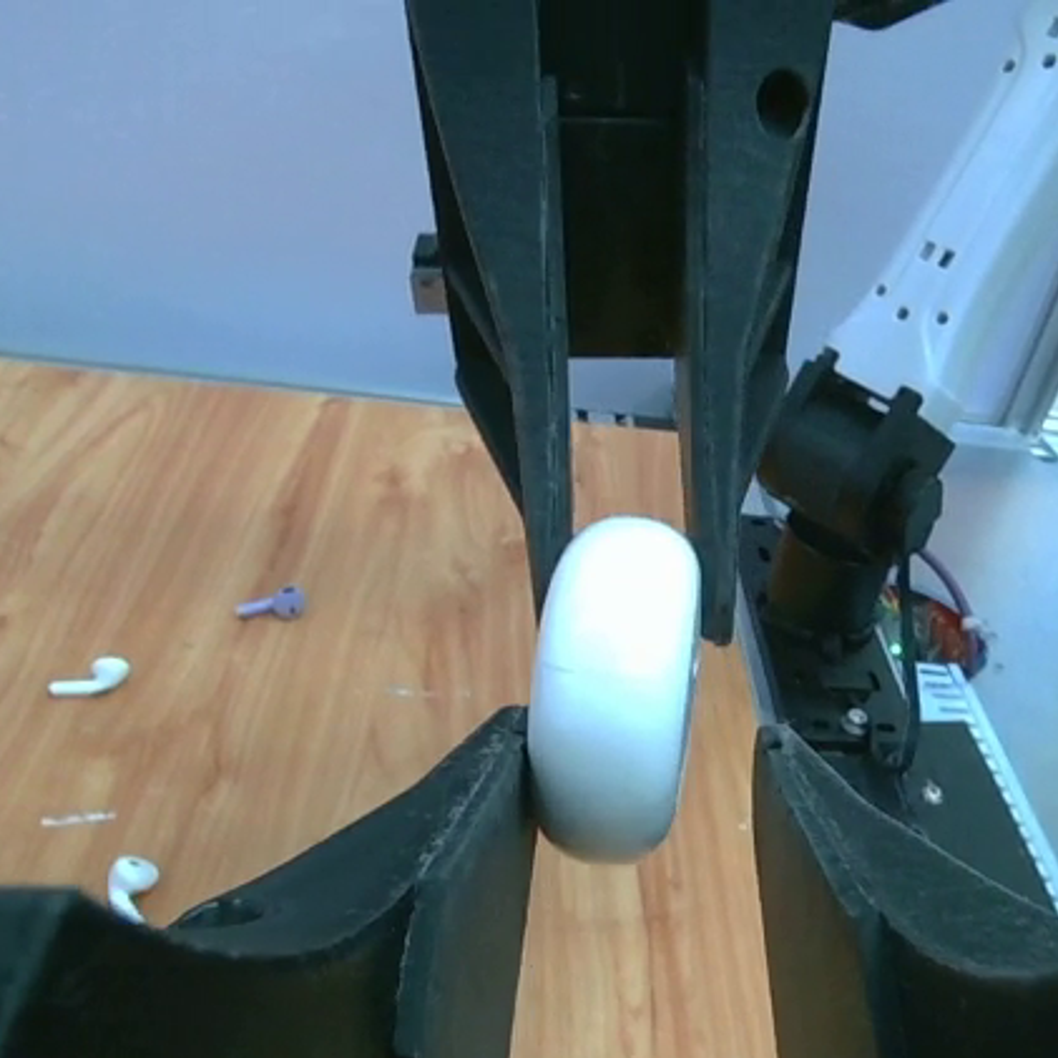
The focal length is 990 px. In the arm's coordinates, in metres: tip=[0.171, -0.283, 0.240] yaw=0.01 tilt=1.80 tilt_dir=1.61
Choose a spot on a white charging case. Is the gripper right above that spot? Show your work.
White charging case: pixel (616, 647)
Spot straight below the gripper: (641, 734)
Gap right in the picture ≈ -0.006 m
Gap up in the picture ≈ -0.014 m, after correcting for the viewing angle (in raw pixels, the point is above the landing spot)
Picture right, in the arm's axes = (cos(yaw), sin(yaw)) = (cos(0.01), sin(0.01)) = (1.000, 0.010)
Picture up, in the arm's axes = (-sin(yaw), cos(yaw)) = (-0.010, 1.000)
Move = gap right × picture right + gap up × picture up = -0.006 × (1.000, 0.010) + (-0.014) × (-0.010, 1.000) = (-0.006, -0.014) m
Target = tip + move = (0.171, -0.283) + (-0.006, -0.014) = (0.165, -0.297) m
Length of the move = √((-0.006)² + (-0.014)²) = 0.015 m
Lined up (within 0.02 m)? 0.015 < 0.02, so yes
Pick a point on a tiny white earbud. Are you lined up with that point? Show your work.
Tiny white earbud: pixel (109, 672)
Spot straight below the gripper: (641, 734)
Gap right in the picture ≈ -0.218 m
Gap up in the picture ≈ 0.220 m
Picture right, in the arm's axes = (cos(yaw), sin(yaw)) = (cos(0.01), sin(0.01)) = (1.000, 0.010)
Picture up, in the arm's axes = (-sin(yaw), cos(yaw)) = (-0.010, 1.000)
Move = gap right × picture right + gap up × picture up = -0.218 × (1.000, 0.010) + 0.220 × (-0.010, 1.000) = (-0.220, 0.218) m
Target = tip + move = (0.171, -0.283) + (-0.220, 0.218) = (-0.049, -0.065) m
Length of the move = √((-0.220)² + 0.218²) = 0.310 m
Lined up (within 0.02 m)? 0.310 ≥ 0.02, so no
